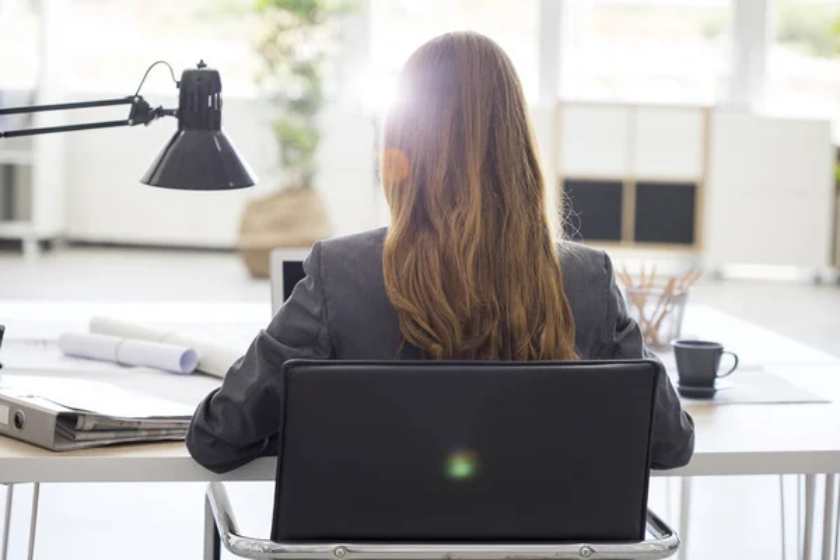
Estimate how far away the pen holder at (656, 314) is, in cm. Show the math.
Edges: (625, 295), (687, 295)
Actual span ≈ 10.5 cm
Span in pixels = 687 − 625 = 62 px
Focal length ≈ 2010 px
Depth = focal length × actual span / span in pixels = 2010 × 10.5 / 62 = 340.4 cm
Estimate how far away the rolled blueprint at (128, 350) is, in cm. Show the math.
Edges: (58, 341), (197, 363)
Actual span ≈ 22.0 cm
Span in pixels = √((197 − 58)² + (363 − 341)²) = 141 px
Depth = focal length × actual span / span in pixels = 2010 × 22.0 / 141 = 313.6 cm
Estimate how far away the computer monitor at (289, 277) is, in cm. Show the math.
Edges: (274, 249), (274, 315)
Actual span ≈ 10.5 cm
Span in pixels = 315 − 249 = 66 px
Depth = focal length × actual span / span in pixels = 2010 × 10.5 / 66 = 319.8 cm
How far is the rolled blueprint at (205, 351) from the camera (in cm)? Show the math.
Edges: (92, 318), (231, 365)
Actual span ≈ 23.0 cm
Span in pixels = √((231 − 92)² + (365 − 318)²) = 147 px
Depth = focal length × actual span / span in pixels = 2010 × 23.0 / 147 = 314.5 cm
